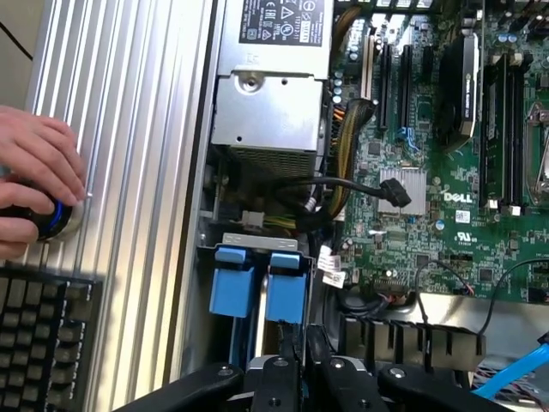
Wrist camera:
Tell me how far into the scene pixel (x=57, y=171) sits, measured from the camera. Tell me briefly. Answer: It's 34.0 cm away.
Which is at less depth: the keyboard at (x=43, y=336) or pixel (x=290, y=224)? Tell me briefly. Answer: Closer: pixel (x=290, y=224)
Estimate depth: pixel (x=27, y=280). Tell me briefly. Answer: Its depth is about 34.1 cm.
